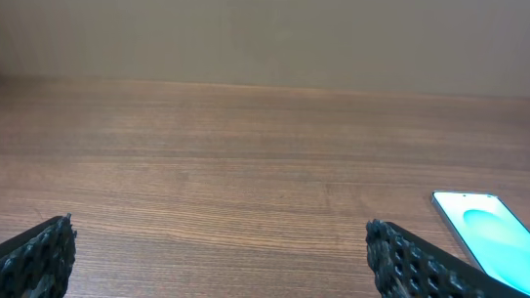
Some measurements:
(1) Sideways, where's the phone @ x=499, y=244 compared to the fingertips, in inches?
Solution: right 10.1
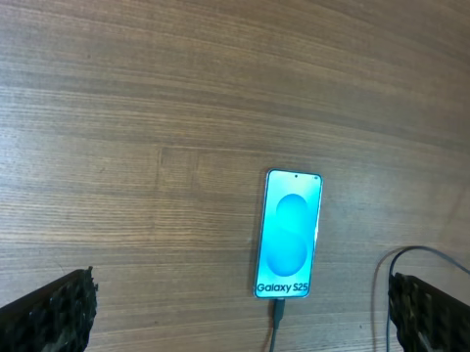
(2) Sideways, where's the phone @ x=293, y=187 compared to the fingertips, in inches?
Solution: right 2.0
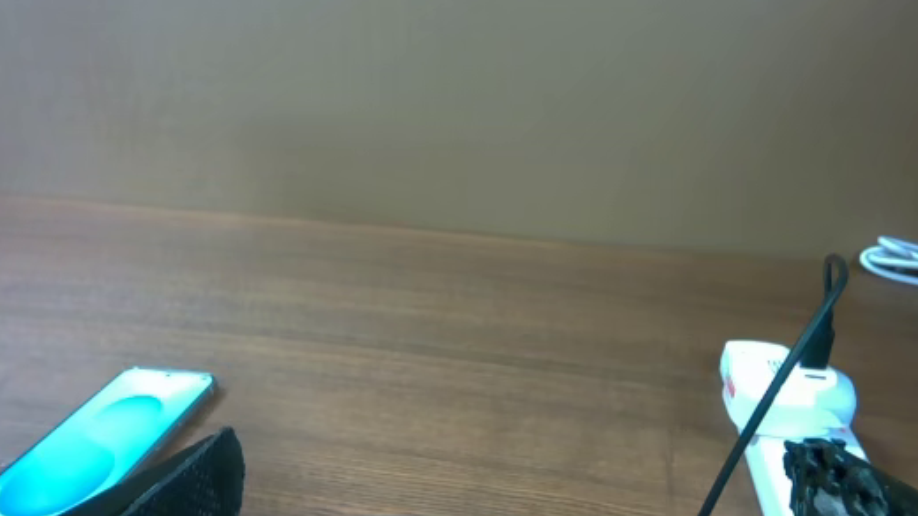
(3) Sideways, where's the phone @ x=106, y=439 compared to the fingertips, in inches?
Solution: left 9.6
